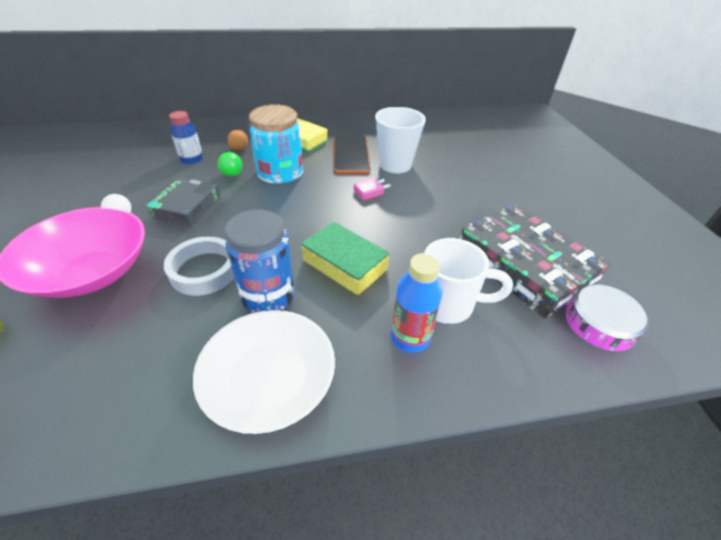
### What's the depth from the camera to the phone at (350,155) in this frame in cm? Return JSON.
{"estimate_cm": 78.2}

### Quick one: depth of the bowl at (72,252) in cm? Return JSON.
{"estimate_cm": 55.5}

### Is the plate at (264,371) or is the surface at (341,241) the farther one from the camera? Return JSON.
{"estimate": "surface at (341,241)"}

